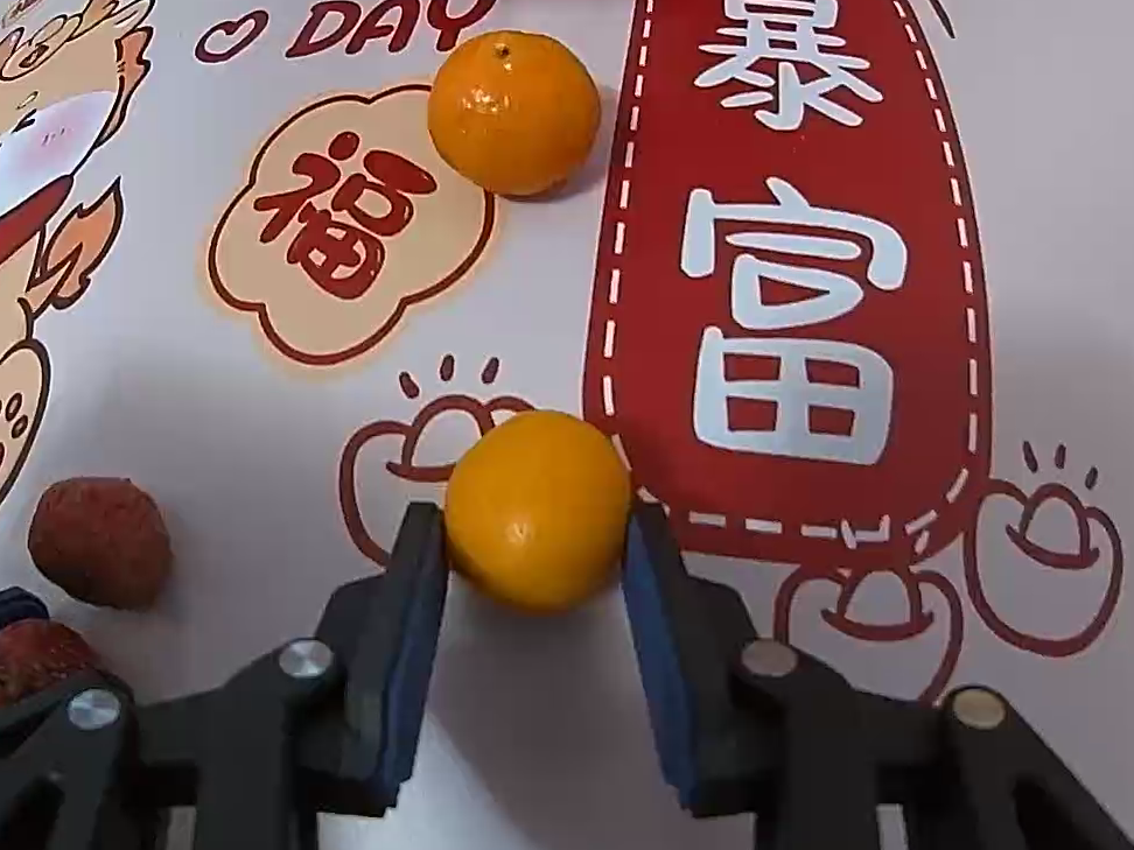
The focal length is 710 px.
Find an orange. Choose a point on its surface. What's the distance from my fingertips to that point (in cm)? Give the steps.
Where the fingertips would meet: at (539, 533), depth ≈ 12.9 cm
Orange: at (540, 500), depth ≈ 10.9 cm
Forward = object depth - fingertip depth = 10.9 - 12.9 = -2.0 cm
Right of the fingertips ≈ 0.0 cm
Down from the fingertips ≈ -1.1 cm
Total distance = √(forward² + right² + down²) = √((-2.0)² + 0.0² + (-1.1)²) = 2.3 cm
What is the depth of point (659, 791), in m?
0.11
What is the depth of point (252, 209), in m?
0.19
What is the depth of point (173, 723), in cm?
6.6
